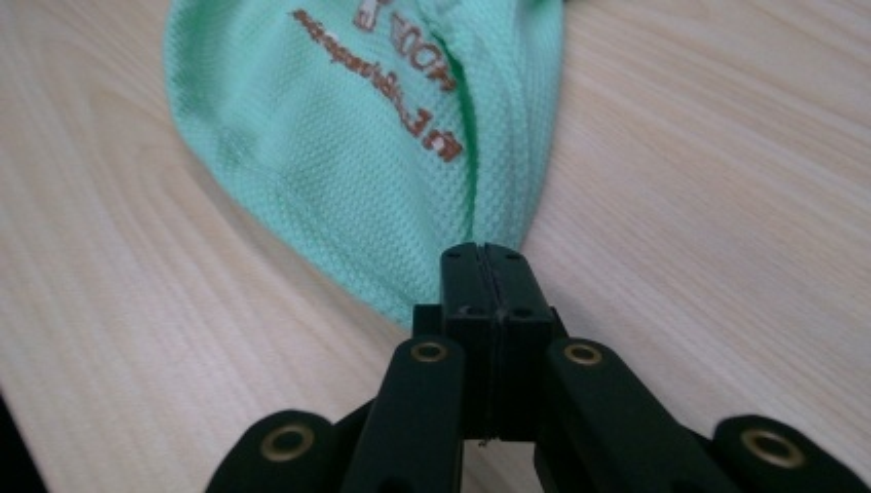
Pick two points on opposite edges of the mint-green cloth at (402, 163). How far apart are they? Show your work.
Real size ≈ 9.8 cm
Edges: (204, 163), (545, 163)
Size in the image = 545 - 204 = 341 px
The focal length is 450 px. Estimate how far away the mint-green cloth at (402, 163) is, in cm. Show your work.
Distance from the camera = focal length * real size / size in the image = 450 * 9.8 / 341 = 12.9 cm
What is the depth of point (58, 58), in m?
0.176
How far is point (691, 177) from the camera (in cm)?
12.9
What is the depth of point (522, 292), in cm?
7.9
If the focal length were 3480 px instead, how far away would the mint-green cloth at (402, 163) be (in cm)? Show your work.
Distance from the camera = focal length * real size / size in the image = 3480 * 9.8 / 341 = 100.0 cm
